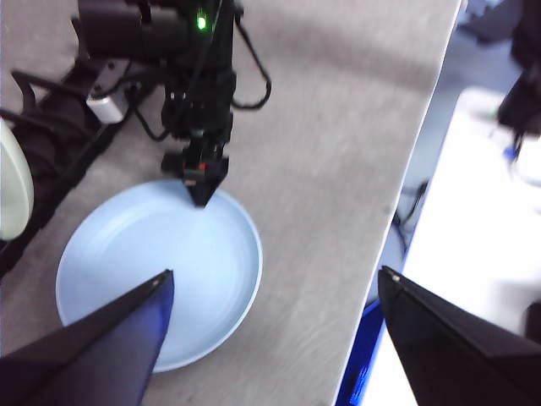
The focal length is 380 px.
the black rack at (61, 137) less than 36 inches from the end effector fingertips
(Y/N)
Answer: Y
Lateral shift needed to align the end effector with the blue plate at (149, 230)? Roughly is fine.
Answer: 6 inches left
Along the approach direction, how far is the blue plate at (149, 230) past the fingertips? Roughly is fine.
Answer: 11 inches
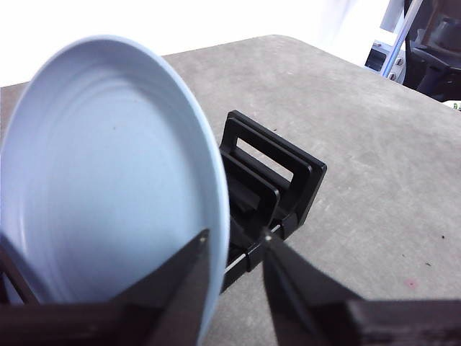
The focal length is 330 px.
the plate at (114, 178) less than 3.1 inches from the end effector fingertips
(Y/N)
Answer: N
